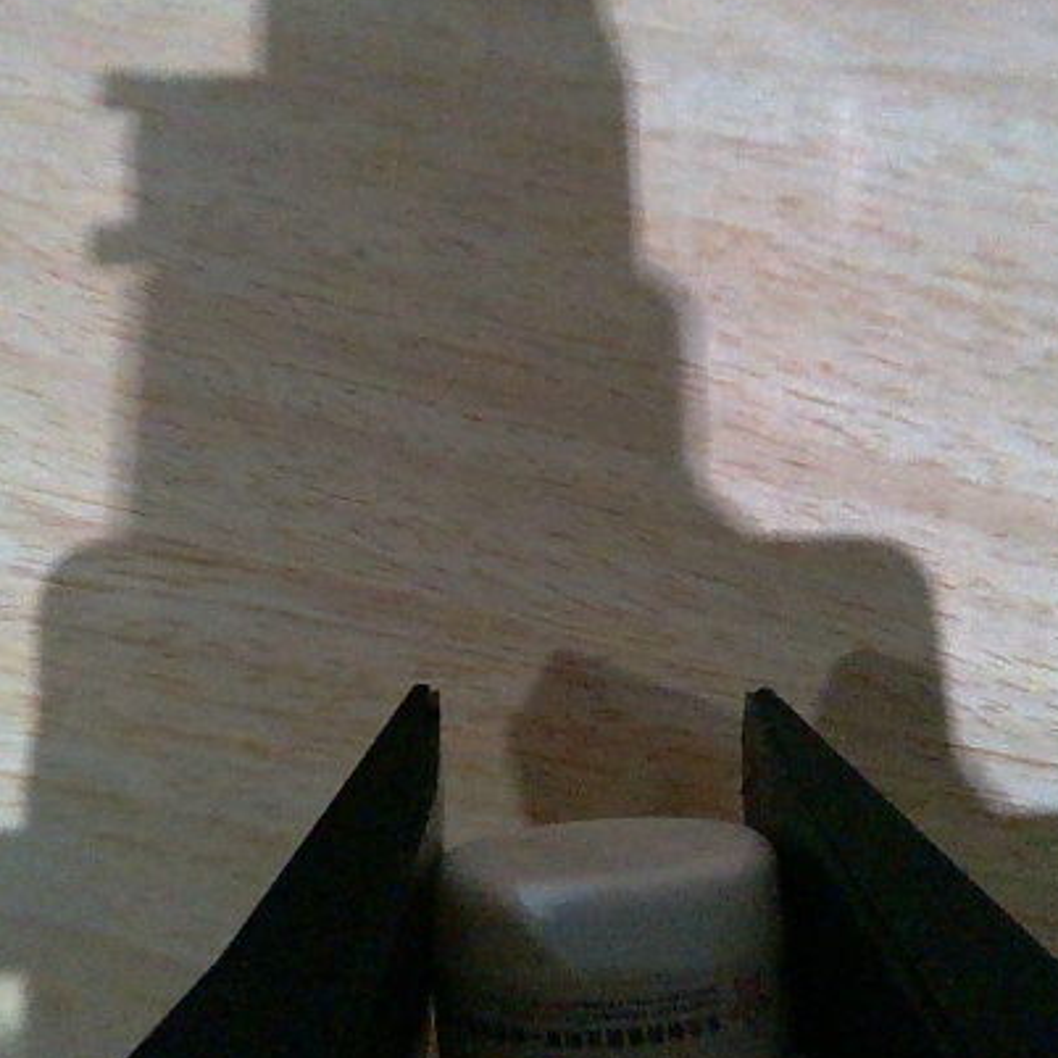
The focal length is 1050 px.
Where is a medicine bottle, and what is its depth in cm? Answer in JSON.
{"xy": [609, 961], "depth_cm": 7.6}
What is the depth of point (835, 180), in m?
0.130
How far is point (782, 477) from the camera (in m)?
0.122
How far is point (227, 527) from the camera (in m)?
0.119
